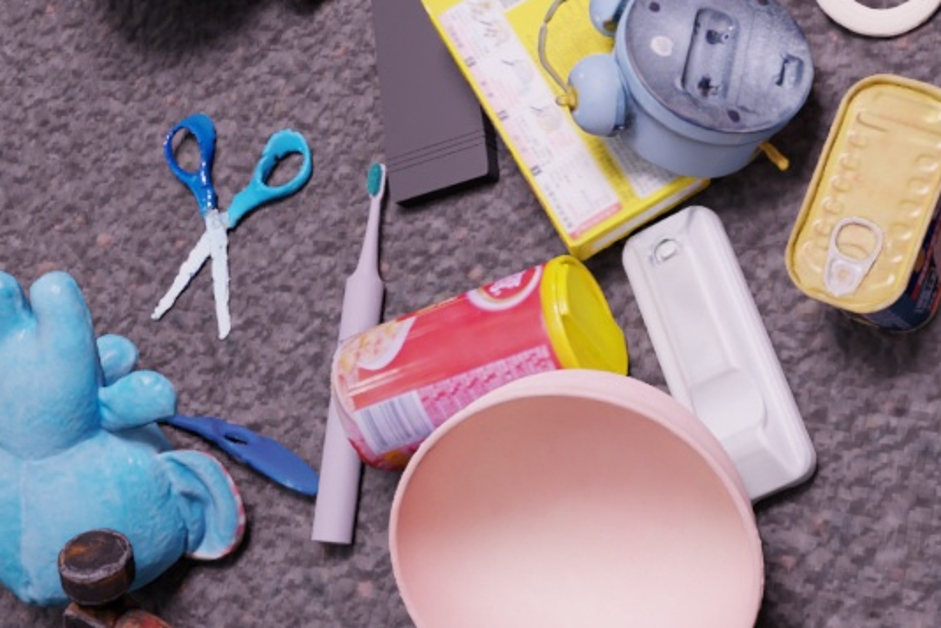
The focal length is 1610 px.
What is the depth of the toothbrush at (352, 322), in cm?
79.7
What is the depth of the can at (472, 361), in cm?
73.8
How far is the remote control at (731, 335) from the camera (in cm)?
71.5
